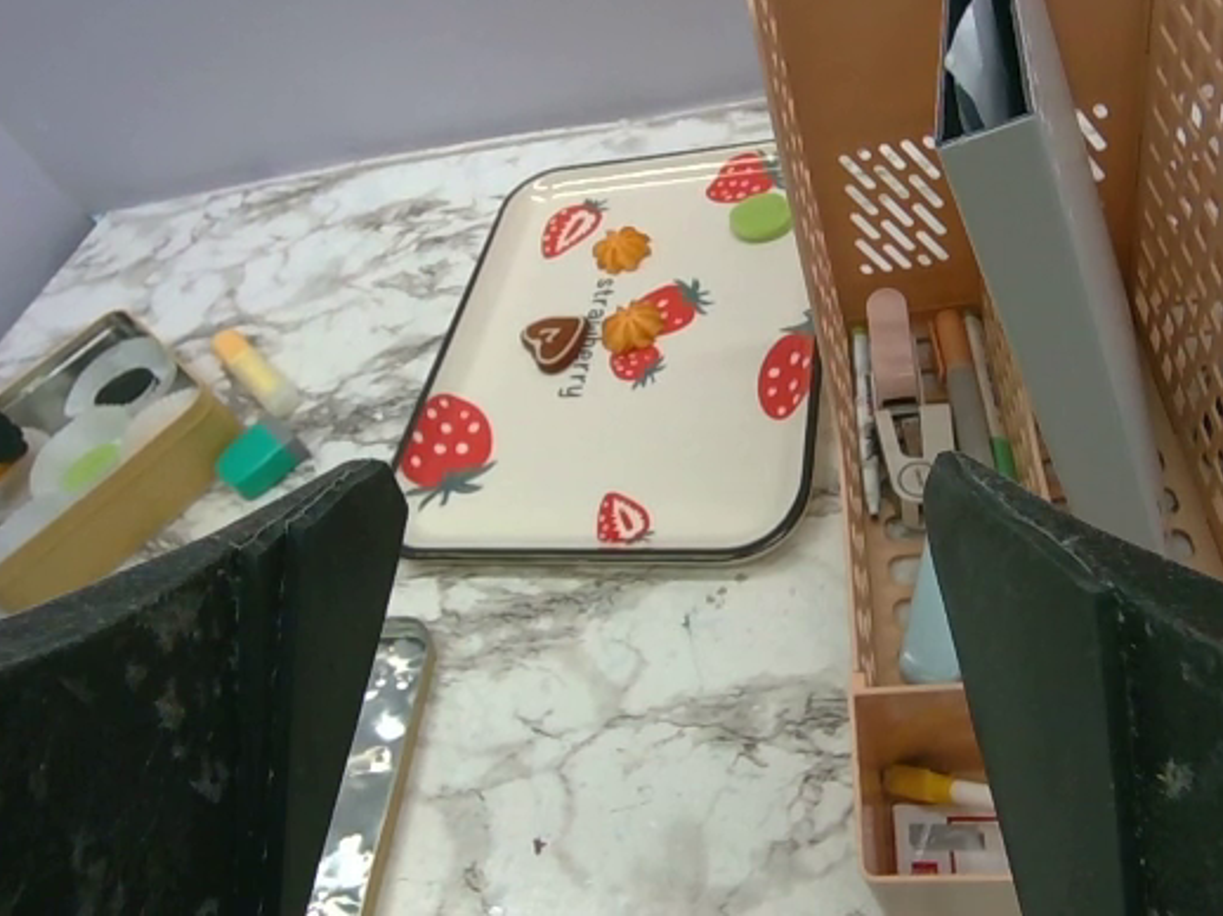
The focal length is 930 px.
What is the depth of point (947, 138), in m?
0.190
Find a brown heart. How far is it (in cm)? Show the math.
Location: (553, 338)
Endpoints: (525, 345), (584, 345)
Apparent size = 584 - 525 = 59 px
True size ≈ 4.2 cm
Distance from the camera = focal length × true size / apparent size = 930 × 4.2 / 59 = 66.2 cm
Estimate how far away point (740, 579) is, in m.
0.479
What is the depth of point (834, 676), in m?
0.432
